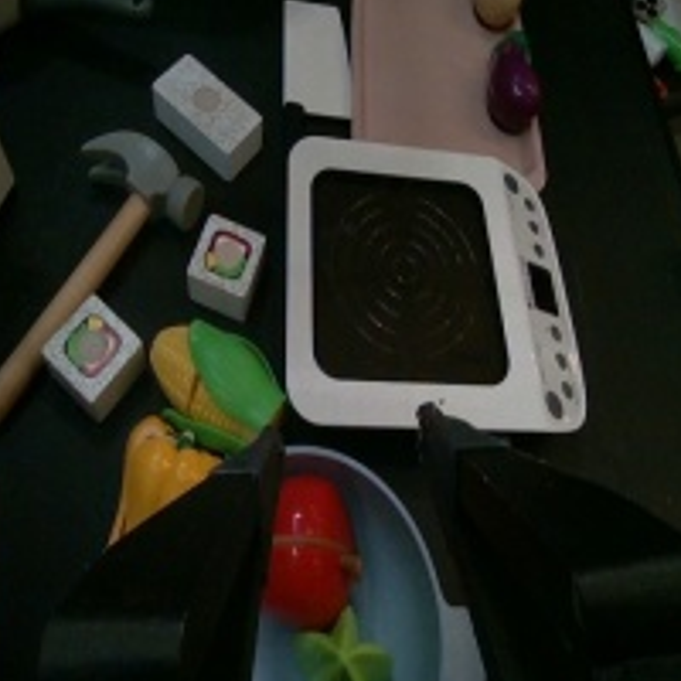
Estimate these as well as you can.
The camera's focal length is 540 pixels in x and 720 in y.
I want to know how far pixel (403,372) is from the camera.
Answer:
34.1 cm
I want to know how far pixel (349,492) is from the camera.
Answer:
29.4 cm
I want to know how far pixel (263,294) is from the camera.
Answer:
37.8 cm
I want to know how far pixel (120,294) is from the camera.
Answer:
36.0 cm
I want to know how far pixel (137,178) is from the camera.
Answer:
36.7 cm
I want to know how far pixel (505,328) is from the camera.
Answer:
36.4 cm
